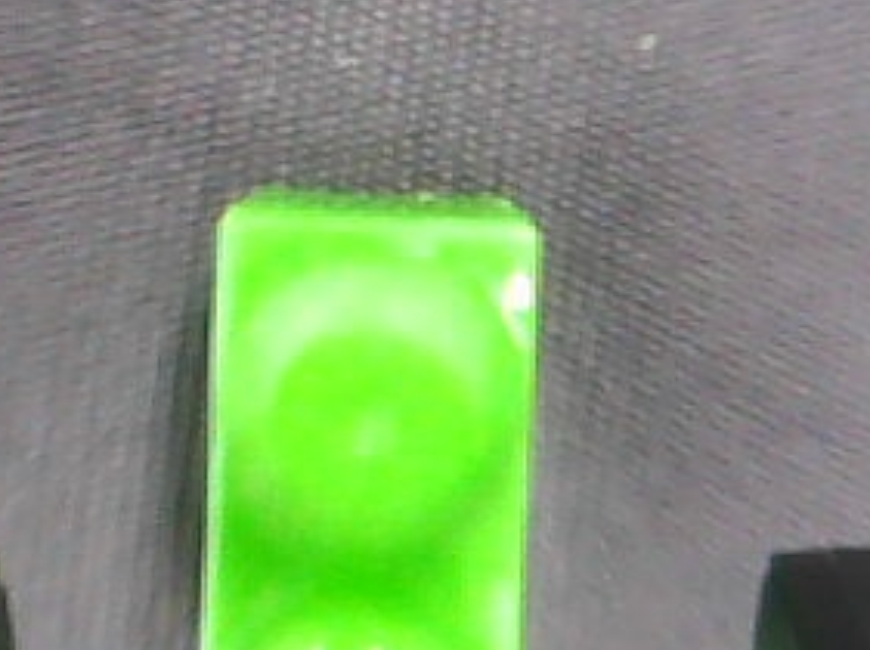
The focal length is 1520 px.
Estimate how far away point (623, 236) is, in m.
0.185
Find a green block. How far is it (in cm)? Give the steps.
Location: (379, 320)
Endpoints: (205, 566), (521, 578)
Apparent size = √((521 − 205)² + (578 − 566)²) = 316 px
Physical size ≈ 3.0 cm
Distance = focal length × physical size ÷ apparent size = 1520 × 3.0 ÷ 316 = 14.4 cm
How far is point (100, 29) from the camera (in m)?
0.184
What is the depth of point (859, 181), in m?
0.184
